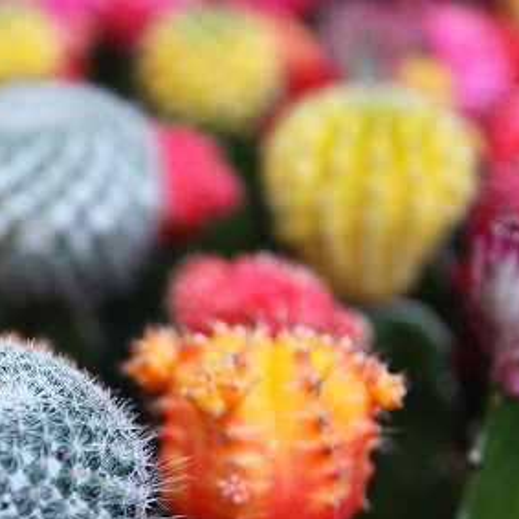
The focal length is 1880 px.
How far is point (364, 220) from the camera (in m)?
0.395
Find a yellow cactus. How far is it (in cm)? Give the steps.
Position in the image: (266, 431)
Edges: (127, 369), (369, 472)
Size in the image = sqrt((369 - 127)^2 + (472 - 369)^2) = 263 px
Physical size ≈ 4.1 cm
Depth = focal length * physical size / size in the image = 1880 * 4.1 / 263 = 29.3 cm
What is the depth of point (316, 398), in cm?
28.9
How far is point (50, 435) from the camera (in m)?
0.266
